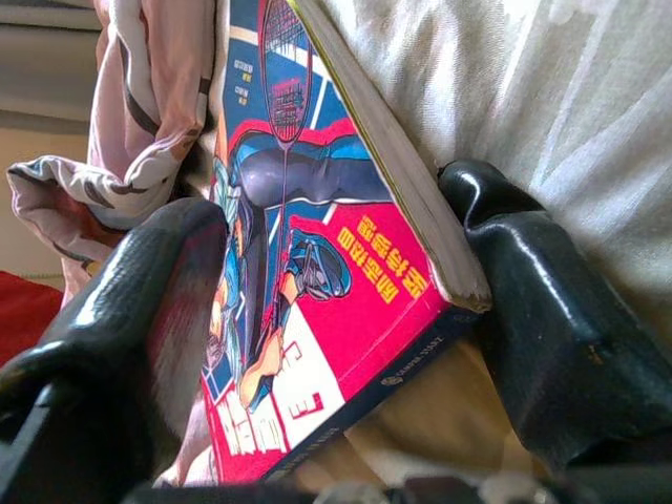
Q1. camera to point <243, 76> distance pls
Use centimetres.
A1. 17.3 cm

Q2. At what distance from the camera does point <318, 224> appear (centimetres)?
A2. 11.4 cm

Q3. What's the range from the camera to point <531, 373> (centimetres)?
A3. 6.3 cm

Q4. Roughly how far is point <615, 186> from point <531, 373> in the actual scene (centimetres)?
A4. 3.8 cm

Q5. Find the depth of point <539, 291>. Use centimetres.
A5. 6.1 cm

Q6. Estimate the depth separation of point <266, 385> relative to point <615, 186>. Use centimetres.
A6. 7.5 cm

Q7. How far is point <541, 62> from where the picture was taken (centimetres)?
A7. 8.3 cm

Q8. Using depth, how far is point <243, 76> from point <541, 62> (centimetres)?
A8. 12.4 cm

